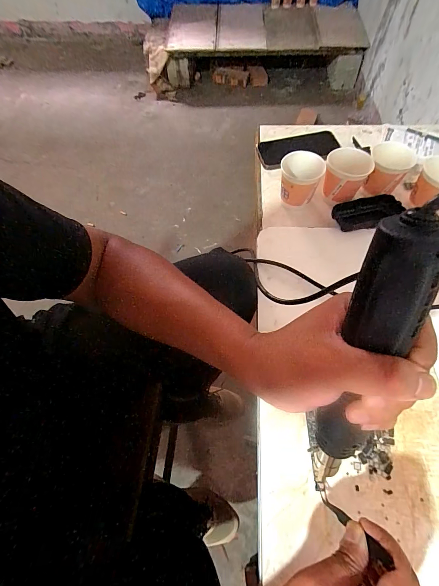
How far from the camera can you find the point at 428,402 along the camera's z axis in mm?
336

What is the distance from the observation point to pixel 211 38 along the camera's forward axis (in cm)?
176.2

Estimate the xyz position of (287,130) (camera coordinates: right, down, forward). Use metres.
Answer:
(0.145, -0.346, 0.623)

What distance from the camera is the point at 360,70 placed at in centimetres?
182.3

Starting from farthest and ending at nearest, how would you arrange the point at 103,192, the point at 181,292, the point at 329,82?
the point at 329,82, the point at 103,192, the point at 181,292

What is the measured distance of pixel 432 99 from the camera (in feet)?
3.861

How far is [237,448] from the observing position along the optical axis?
920 millimetres

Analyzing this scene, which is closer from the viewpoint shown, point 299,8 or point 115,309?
point 115,309

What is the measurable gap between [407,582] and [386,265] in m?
0.203

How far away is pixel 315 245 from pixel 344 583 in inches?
14.80

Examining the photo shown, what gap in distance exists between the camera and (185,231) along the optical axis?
4.558 ft

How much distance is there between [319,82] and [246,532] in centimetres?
258.8

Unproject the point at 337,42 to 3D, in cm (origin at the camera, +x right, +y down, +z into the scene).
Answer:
(67.0, -141.7, 166.0)

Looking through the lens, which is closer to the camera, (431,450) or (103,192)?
(431,450)

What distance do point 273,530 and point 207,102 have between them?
2324mm

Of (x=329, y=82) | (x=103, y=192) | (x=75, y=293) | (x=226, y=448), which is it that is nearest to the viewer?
(x=75, y=293)

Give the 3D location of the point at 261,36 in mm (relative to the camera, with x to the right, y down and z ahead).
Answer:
(258, -1557, 1781)

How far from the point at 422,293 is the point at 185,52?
2158 millimetres

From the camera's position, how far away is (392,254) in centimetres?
13.8

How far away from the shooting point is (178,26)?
1804mm

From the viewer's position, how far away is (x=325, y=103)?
1.715m

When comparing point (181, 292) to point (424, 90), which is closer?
point (181, 292)

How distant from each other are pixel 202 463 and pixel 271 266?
2.466 ft
